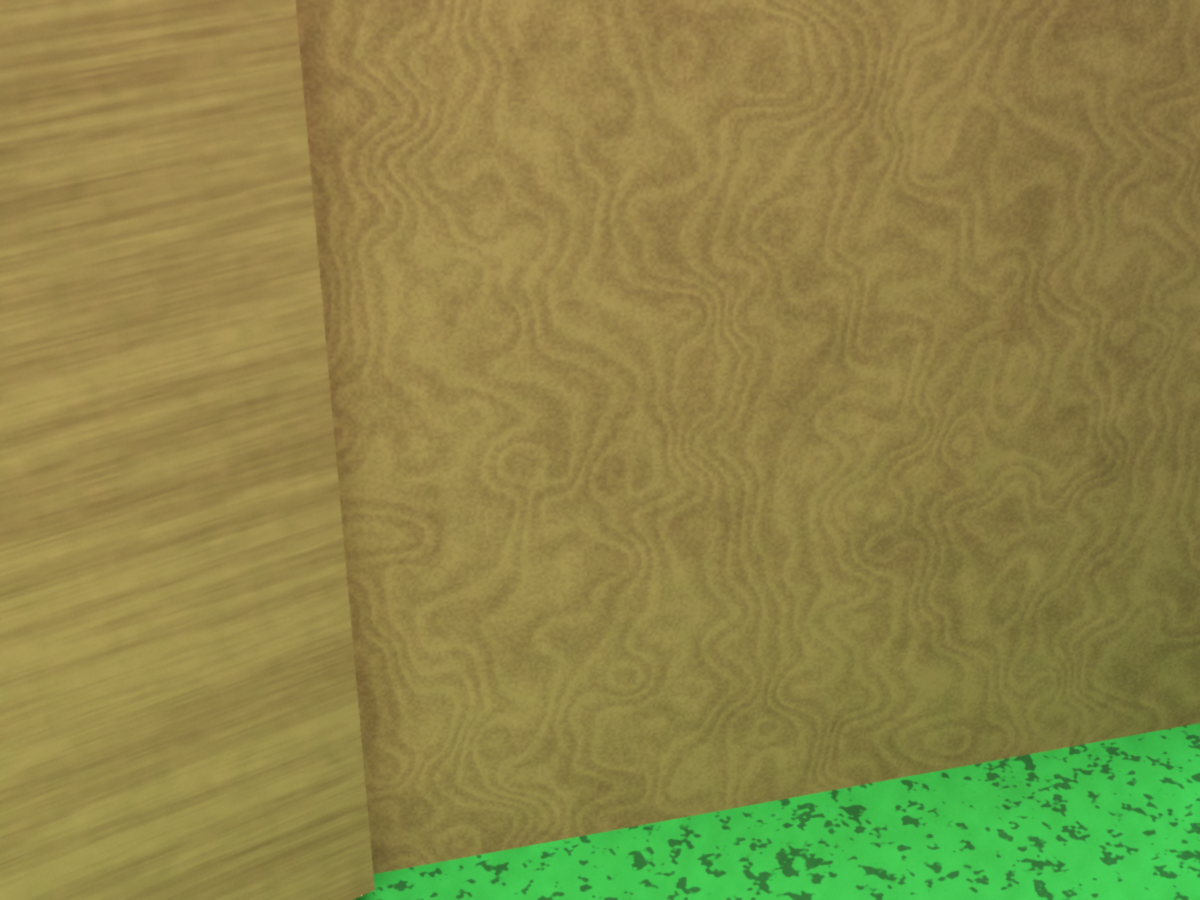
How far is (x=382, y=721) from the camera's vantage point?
0.468 meters

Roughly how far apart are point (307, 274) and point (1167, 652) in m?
0.271

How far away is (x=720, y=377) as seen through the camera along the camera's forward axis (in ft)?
1.476

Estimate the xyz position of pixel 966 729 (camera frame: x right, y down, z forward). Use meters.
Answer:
(0.101, 0.077, 0.520)

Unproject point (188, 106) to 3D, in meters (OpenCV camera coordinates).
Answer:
(-0.081, -0.068, 0.370)

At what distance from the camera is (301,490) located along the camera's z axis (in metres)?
0.420

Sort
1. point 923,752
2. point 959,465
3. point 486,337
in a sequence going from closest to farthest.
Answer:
point 486,337 < point 959,465 < point 923,752

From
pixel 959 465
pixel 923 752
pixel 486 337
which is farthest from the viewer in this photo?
pixel 923 752

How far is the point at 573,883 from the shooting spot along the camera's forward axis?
484 millimetres

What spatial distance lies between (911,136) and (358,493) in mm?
153

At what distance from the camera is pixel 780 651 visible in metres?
0.491

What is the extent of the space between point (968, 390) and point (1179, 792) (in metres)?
0.134

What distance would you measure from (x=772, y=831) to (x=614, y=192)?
0.601 feet

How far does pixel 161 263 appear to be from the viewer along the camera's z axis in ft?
1.246

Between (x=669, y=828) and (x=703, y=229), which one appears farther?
(x=669, y=828)

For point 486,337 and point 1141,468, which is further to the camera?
point 1141,468

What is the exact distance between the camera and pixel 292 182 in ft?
1.279

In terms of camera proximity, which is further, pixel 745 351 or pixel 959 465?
pixel 959 465

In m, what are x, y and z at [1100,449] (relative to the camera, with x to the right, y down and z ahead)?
(0.130, 0.000, 0.489)

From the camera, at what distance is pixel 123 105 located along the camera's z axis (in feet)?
1.190

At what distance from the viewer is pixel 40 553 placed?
1.275 feet

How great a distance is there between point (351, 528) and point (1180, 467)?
220 mm

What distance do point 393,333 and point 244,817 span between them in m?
0.121
